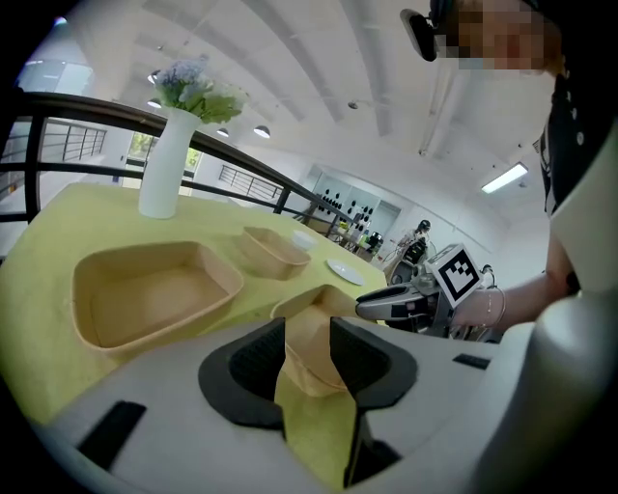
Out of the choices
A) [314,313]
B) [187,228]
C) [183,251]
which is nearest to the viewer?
[183,251]

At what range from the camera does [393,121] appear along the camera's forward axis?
2.485 metres

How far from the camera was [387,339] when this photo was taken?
0.222 ft

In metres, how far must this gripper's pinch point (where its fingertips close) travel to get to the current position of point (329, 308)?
0.156

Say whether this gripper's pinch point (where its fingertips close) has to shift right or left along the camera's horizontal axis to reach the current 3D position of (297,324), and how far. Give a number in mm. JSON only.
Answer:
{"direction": "left", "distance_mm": 26}

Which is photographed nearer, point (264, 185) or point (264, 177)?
point (264, 177)

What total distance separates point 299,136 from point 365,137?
218.5 cm

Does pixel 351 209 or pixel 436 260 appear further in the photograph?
pixel 351 209

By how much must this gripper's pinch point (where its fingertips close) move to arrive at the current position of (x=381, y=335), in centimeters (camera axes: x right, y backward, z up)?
(3.4, 3.7, 0.1)

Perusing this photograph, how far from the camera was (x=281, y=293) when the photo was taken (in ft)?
0.806

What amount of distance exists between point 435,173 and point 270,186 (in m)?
5.105

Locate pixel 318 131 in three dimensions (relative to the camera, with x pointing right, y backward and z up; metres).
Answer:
(0.251, -4.003, 3.713)

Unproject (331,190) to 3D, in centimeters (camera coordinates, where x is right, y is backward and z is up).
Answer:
(84.5, -554.6, 221.2)

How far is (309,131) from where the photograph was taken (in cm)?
411.2

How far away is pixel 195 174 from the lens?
442.6 centimetres

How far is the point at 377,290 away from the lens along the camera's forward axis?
0.243 meters

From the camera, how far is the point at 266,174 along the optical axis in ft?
2.792

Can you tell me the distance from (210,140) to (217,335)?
0.778 m

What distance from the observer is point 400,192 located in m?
3.227

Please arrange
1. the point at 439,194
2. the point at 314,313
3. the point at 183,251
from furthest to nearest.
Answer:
the point at 439,194 → the point at 314,313 → the point at 183,251

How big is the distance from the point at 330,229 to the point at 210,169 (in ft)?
18.357

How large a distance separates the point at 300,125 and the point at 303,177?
1.871 metres

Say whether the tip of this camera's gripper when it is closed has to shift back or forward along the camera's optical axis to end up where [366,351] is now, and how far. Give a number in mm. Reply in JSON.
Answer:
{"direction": "back", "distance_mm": 44}

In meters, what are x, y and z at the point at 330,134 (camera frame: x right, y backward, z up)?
(0.629, -3.850, 3.466)

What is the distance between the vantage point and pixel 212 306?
0.383ft

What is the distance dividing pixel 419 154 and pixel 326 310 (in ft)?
14.949

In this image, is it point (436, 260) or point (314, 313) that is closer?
point (436, 260)
